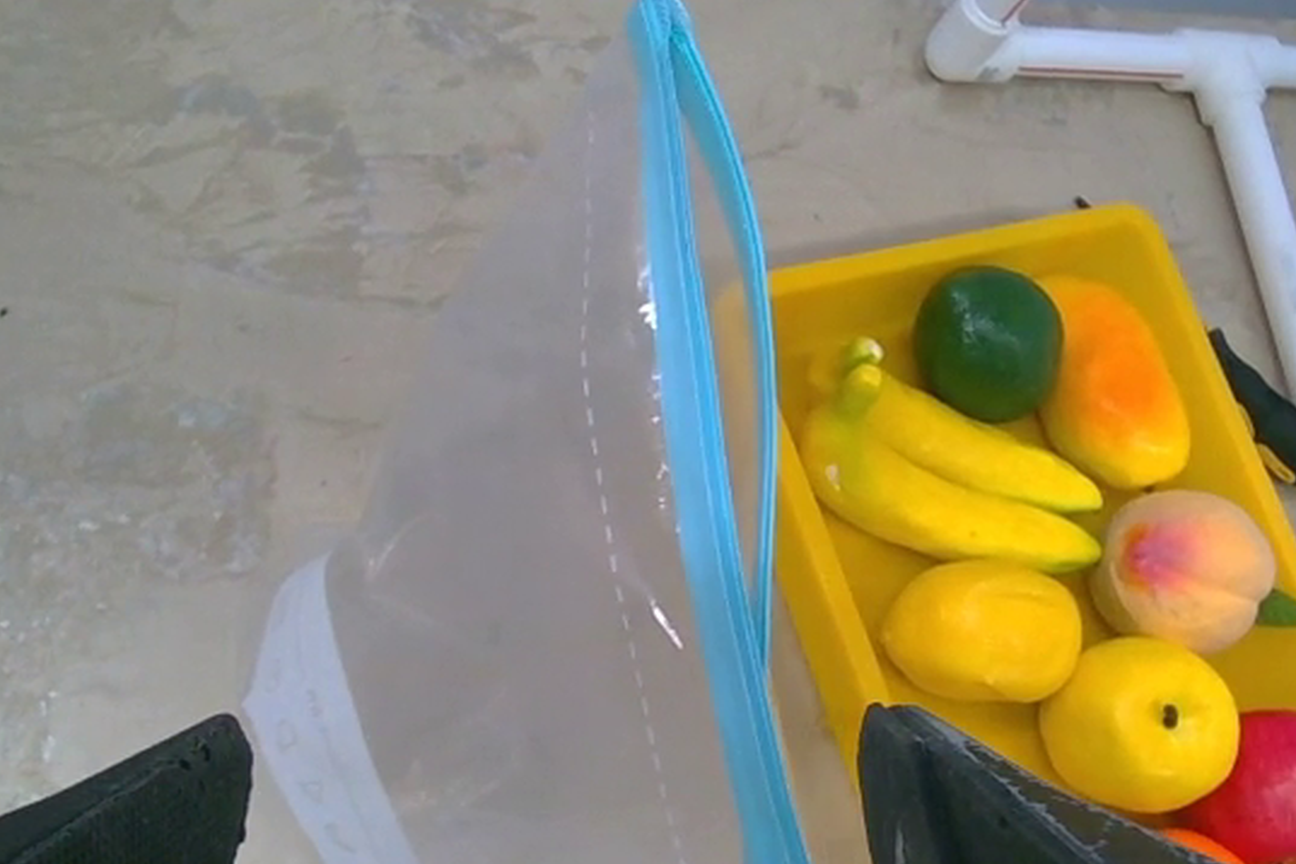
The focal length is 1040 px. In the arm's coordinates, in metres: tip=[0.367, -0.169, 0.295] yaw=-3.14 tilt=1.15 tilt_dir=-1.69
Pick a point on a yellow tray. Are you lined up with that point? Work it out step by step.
Yellow tray: pixel (853, 295)
Going straight down, the gripper lands at: (408, 812)
Error right in the picture ≈ 0.175 m
Error up in the picture ≈ 0.222 m
Picture right, in the arm's axes = (cos(yaw), sin(yaw)) = (cos(-3.14), sin(-3.14)) = (-1.000, -0.002)
Picture up, in the arm's axes = (-sin(yaw), cos(yaw)) = (0.002, -1.000)
Move = error right × picture right + error up × picture up = 0.175 × (-1.000, -0.002) + 0.222 × (0.002, -1.000) = (-0.175, -0.222) m
Goal = tip + move = (0.367, -0.169) + (-0.175, -0.222) = (0.192, -0.391) m
Length of the move = √((-0.175)² + (-0.222)²) = 0.283 m
Lined up (within 0.02 m)? 0.283 ≥ 0.02, so no
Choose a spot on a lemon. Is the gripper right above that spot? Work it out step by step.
Lemon: pixel (981, 633)
Going straight down, the gripper lands at: (408, 812)
Error right in the picture ≈ 0.227 m
Error up in the picture ≈ 0.074 m
Picture right, in the arm's axes = (cos(yaw), sin(yaw)) = (cos(-3.14), sin(-3.14)) = (-1.000, -0.002)
Picture up, in the arm's axes = (-sin(yaw), cos(yaw)) = (0.002, -1.000)
Move = error right × picture right + error up × picture up = 0.227 × (-1.000, -0.002) + 0.074 × (0.002, -1.000) = (-0.227, -0.074) m
Goal = tip + move = (0.367, -0.169) + (-0.227, -0.074) = (0.140, -0.243) m
Length of the move = √((-0.227)² + (-0.074)²) = 0.239 m
Lined up (within 0.02 m)? 0.239 ≥ 0.02, so no
